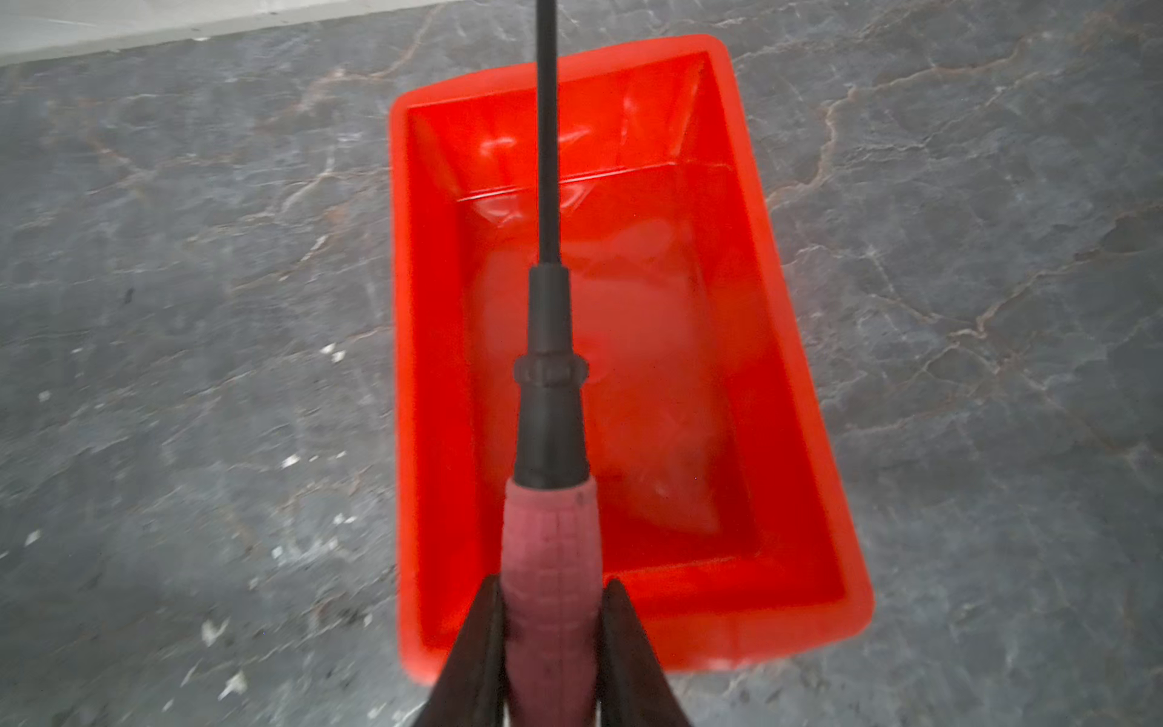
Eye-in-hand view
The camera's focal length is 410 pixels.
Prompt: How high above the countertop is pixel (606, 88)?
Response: about 2.1 inches

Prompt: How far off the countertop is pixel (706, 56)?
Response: about 2.3 inches

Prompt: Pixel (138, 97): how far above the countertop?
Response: about 0.0 inches

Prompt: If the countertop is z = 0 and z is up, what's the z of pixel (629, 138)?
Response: about 1.0 inches

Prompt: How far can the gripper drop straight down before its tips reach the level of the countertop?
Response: about 3.3 inches

